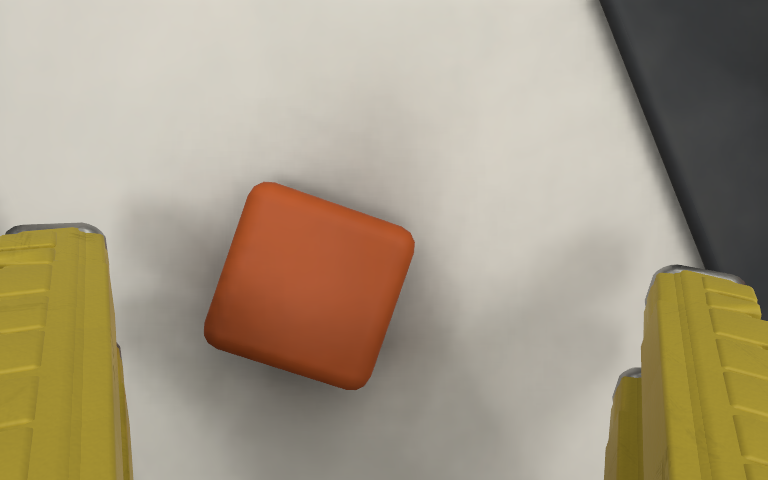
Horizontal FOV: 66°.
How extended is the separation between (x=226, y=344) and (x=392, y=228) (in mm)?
56

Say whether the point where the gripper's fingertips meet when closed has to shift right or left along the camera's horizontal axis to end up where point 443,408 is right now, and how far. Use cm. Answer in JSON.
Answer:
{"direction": "right", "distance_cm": 2.1}

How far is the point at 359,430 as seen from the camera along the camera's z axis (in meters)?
0.196

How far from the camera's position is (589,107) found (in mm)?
197

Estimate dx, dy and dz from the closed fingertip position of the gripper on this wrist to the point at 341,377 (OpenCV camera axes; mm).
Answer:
(-11, 19, 21)

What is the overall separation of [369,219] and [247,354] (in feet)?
0.166

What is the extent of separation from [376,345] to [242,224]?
0.050 metres

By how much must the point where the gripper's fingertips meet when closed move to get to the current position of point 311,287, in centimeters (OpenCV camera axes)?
(-1.9, -0.7, 1.9)

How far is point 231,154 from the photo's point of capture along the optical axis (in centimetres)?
18.8

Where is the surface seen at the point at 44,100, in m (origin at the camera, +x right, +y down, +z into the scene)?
(-0.104, -0.043, 0.183)

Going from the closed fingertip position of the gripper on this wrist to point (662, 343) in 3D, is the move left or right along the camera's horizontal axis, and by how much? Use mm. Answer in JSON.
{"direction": "right", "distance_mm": 52}

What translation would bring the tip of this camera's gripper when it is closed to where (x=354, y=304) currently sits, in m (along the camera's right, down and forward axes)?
(-0.007, -0.002, 0.020)

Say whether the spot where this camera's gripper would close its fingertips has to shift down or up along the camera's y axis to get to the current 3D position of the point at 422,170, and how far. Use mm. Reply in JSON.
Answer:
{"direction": "up", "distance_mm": 42}

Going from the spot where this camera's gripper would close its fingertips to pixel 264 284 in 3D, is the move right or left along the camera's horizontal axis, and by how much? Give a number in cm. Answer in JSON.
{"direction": "left", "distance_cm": 3.2}

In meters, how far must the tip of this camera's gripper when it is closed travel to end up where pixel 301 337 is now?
0.030

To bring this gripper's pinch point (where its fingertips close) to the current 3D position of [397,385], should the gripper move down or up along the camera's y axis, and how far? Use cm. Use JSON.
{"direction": "down", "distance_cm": 2.8}

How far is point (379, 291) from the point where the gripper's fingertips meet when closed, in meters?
0.021

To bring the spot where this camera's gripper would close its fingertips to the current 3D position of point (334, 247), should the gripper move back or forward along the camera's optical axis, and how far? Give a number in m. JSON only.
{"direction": "forward", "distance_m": 0.019}

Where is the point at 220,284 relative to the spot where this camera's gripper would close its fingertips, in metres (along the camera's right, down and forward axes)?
(-0.044, -0.007, 0.019)

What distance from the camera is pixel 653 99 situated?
191 mm
